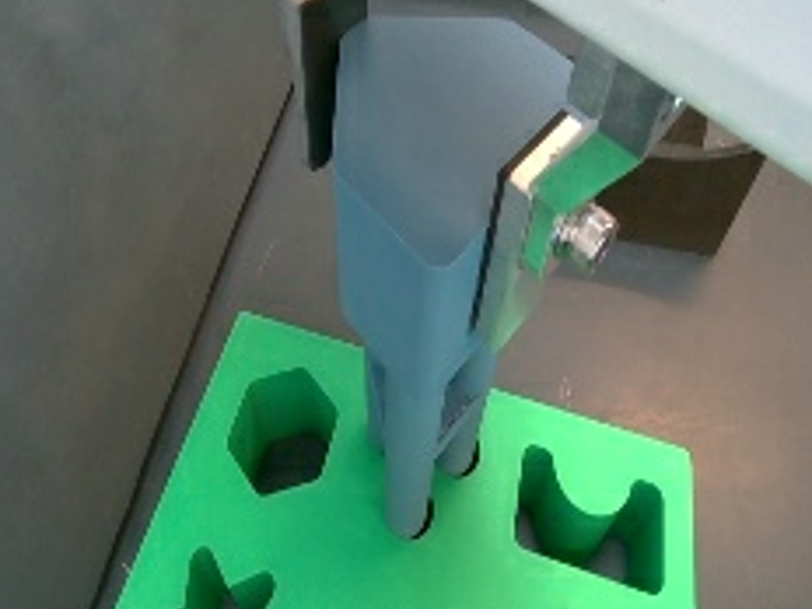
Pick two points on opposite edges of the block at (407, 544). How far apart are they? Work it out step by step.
True size: about 23.6 cm
Endpoints: (145, 544), (691, 544)
Size in pixels = 691 - 145 = 546 px
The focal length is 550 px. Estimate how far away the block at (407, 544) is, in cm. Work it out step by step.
Depth = focal length * true size / size in pixels = 550 * 23.6 / 546 = 23.8 cm
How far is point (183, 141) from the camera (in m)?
0.366
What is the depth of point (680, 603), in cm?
22.1
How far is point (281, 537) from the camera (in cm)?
24.0
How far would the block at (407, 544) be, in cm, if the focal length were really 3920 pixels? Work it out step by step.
Depth = focal length * true size / size in pixels = 3920 * 23.6 / 546 = 169.4 cm
